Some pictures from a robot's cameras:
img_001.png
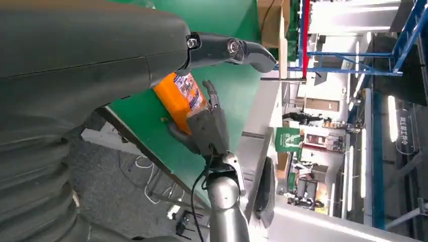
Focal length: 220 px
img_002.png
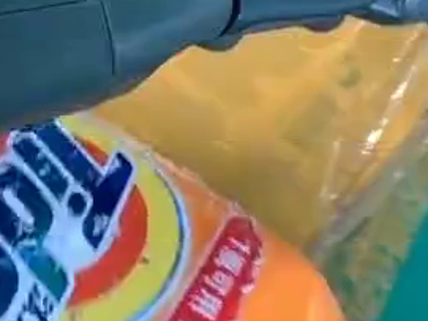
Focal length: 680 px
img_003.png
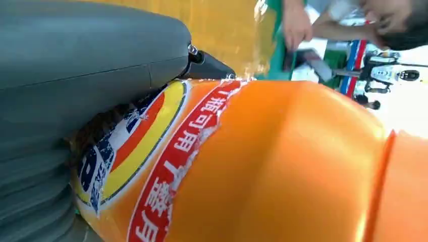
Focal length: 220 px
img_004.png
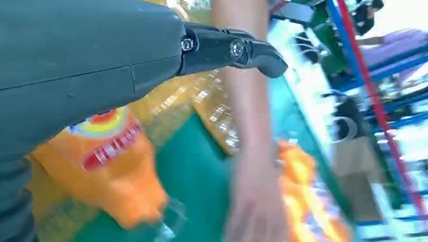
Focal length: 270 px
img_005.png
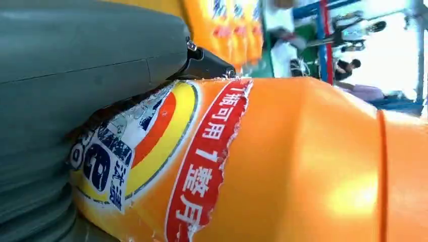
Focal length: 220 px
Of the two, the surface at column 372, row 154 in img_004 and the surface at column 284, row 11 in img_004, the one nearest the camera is the surface at column 284, row 11 in img_004.
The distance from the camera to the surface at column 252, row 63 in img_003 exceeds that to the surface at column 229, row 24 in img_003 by 0.095 meters.
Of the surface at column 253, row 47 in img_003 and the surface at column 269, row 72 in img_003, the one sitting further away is the surface at column 269, row 72 in img_003.
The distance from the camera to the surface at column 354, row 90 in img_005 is 2.245 meters.
